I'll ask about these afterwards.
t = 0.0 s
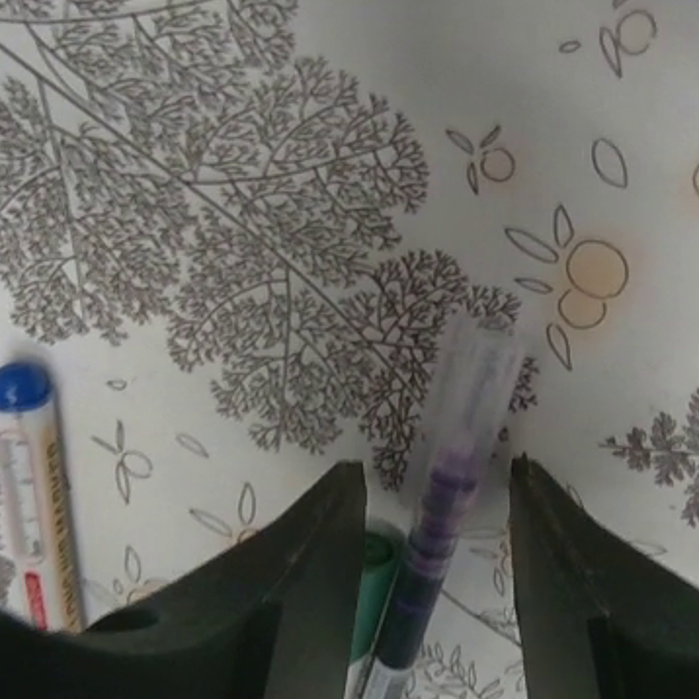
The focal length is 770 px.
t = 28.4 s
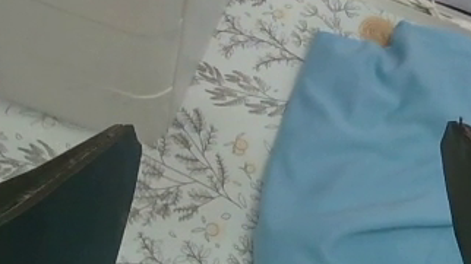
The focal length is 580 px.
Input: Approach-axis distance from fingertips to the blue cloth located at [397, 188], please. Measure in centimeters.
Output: 12.0 centimetres.
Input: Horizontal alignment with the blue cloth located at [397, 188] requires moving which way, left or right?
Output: Right.
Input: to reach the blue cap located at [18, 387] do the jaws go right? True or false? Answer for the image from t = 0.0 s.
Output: False.
